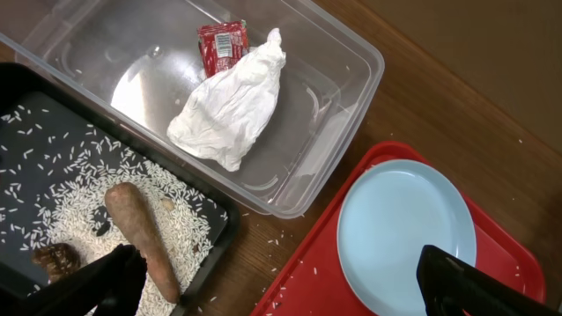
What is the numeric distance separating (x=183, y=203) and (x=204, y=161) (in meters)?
0.050

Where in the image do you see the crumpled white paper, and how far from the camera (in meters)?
[233, 100], 0.299 meters

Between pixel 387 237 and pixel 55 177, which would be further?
pixel 387 237

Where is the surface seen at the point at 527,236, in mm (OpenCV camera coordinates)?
(344, 110, 394)

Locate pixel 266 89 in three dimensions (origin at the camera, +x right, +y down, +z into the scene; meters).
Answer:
(-0.015, -0.072, 0.300)

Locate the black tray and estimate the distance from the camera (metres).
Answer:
(223, 219), 0.310 metres

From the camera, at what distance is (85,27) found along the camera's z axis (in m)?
0.321

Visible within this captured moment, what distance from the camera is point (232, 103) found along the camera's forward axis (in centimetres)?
29.9

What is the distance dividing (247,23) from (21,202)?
30.3 cm

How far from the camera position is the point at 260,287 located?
30.6 cm

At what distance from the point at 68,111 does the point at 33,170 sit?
6.7 cm

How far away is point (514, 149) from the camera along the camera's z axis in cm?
42.2

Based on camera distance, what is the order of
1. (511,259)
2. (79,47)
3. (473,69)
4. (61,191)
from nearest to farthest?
(61,191), (79,47), (511,259), (473,69)

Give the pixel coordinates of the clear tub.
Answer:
(352,71)

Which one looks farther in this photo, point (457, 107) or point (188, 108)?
point (457, 107)

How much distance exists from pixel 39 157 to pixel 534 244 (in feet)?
2.029

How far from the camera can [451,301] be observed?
0.256 ft

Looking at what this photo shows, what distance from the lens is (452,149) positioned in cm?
39.7

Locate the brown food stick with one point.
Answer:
(140, 233)

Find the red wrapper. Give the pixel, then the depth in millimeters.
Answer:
[222,46], 317 millimeters

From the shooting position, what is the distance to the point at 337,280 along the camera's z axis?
0.322 meters

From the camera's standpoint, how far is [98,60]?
1.039ft
